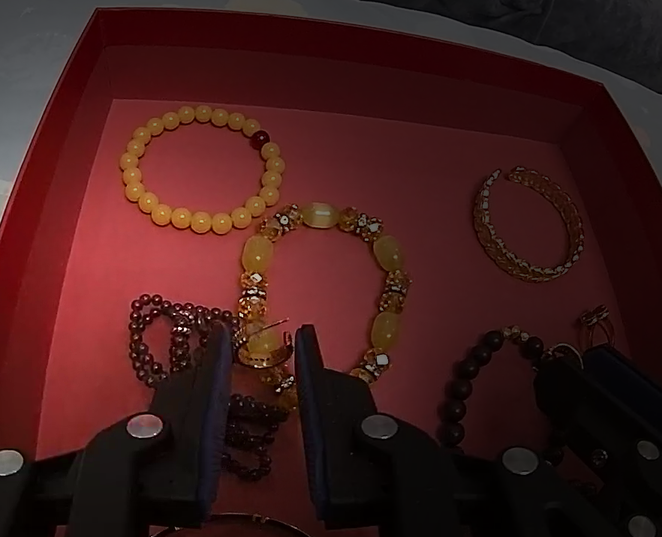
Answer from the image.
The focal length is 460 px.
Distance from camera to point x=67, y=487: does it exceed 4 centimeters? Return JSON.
{"answer": true}
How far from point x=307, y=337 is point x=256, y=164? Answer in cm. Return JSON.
{"answer_cm": 8.9}
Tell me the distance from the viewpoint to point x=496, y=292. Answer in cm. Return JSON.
{"answer_cm": 17.8}
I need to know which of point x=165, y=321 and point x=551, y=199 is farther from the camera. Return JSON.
{"answer": "point x=551, y=199"}
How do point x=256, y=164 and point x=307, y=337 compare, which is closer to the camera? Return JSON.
{"answer": "point x=307, y=337"}
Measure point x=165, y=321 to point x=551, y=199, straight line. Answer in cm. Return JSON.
{"answer_cm": 18.3}
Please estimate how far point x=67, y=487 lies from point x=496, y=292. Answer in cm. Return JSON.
{"answer_cm": 16.1}
